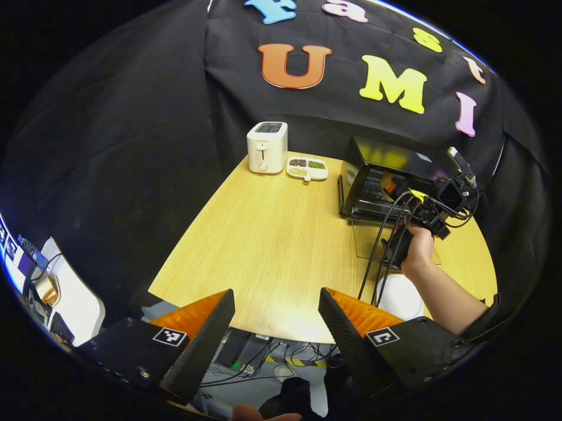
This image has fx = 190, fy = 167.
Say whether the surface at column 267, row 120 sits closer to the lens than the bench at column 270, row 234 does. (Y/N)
N

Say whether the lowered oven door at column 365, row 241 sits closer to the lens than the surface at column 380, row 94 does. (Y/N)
Y

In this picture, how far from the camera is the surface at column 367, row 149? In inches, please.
Depth: 17.5in.

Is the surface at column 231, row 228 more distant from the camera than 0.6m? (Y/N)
N

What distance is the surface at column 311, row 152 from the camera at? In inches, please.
Its depth is about 35.4in.

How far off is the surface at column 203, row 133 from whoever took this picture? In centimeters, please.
The camera is 76.3cm from the surface at column 203, row 133.

